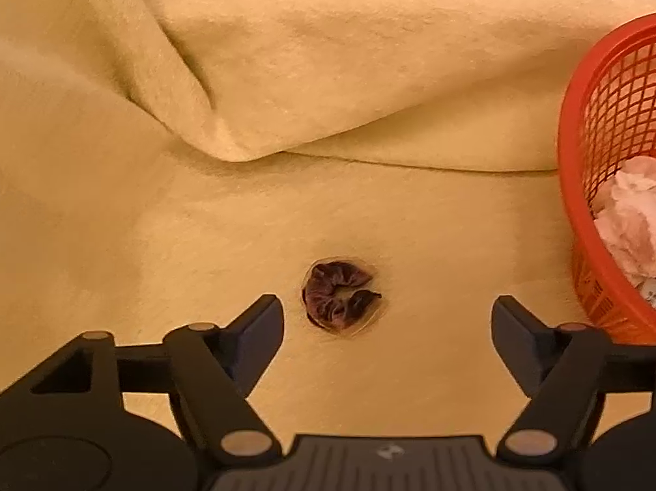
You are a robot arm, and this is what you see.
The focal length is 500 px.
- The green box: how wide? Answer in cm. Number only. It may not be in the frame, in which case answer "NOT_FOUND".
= NOT_FOUND
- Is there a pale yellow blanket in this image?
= yes
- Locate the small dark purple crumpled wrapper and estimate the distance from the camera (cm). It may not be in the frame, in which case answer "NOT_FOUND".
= [341, 304], 31.7 cm
